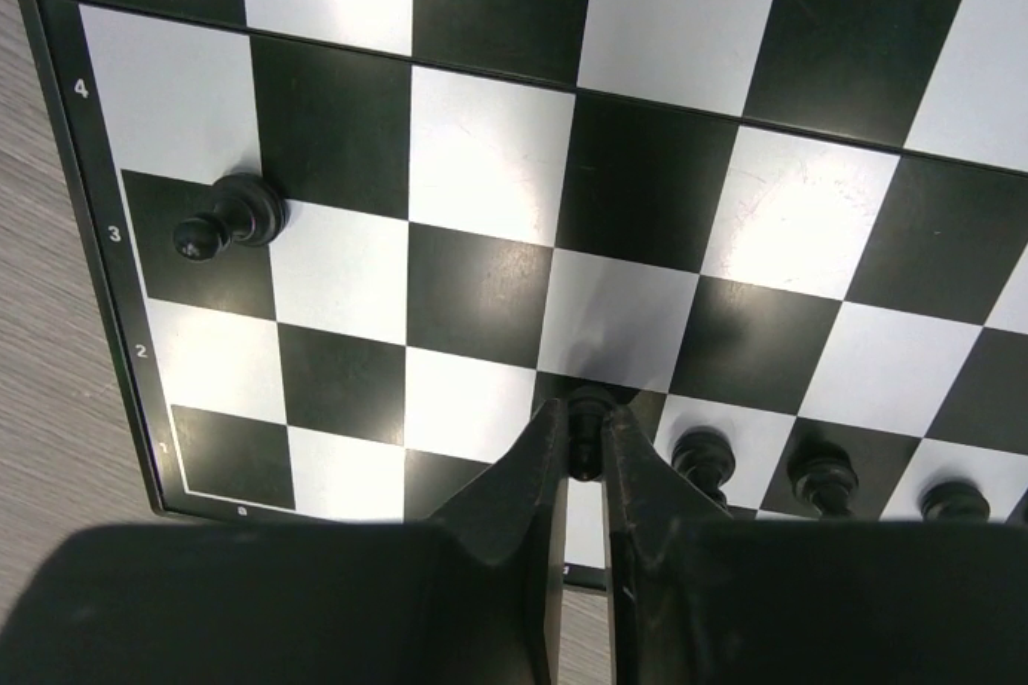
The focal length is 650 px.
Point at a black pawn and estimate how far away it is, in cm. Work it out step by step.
Position in the image: (247, 216)
Edges: (174, 229), (282, 200)
Size in the image = √((282 − 174)² + (229 − 200)²) = 112 px
True size ≈ 2.1 cm
Distance from the camera = focal length × true size / size in the image = 650 × 2.1 / 112 = 12.2 cm
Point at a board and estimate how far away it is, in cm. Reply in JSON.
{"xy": [805, 205], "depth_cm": 12.8}
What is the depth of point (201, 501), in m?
0.185
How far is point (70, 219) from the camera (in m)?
0.161
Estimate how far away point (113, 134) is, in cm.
13.3
